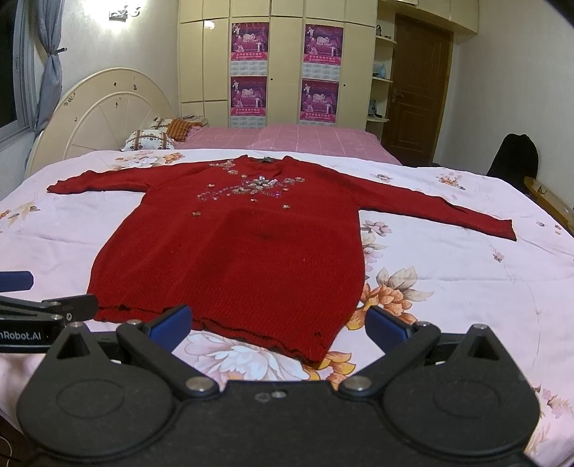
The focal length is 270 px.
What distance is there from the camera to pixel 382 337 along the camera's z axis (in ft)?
0.365

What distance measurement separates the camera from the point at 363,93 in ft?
7.838

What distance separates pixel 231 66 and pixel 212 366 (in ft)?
9.269

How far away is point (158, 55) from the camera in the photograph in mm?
1790

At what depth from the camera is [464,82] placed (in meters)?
2.219

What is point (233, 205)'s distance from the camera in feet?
1.587

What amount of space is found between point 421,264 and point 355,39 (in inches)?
106.25

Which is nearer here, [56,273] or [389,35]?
[56,273]

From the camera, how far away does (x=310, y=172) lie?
2.022 feet

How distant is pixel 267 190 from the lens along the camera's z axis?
0.539 metres

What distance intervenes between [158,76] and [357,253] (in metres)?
2.508

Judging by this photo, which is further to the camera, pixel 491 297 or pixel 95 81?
pixel 95 81

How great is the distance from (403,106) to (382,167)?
9.269ft

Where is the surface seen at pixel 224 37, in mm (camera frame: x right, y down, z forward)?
(-570, -2091, 2040)

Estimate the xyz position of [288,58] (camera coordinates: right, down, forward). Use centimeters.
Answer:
(6.9, -186.9, 218.9)

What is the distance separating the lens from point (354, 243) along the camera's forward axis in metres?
0.393

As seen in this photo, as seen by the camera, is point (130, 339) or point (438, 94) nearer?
point (130, 339)
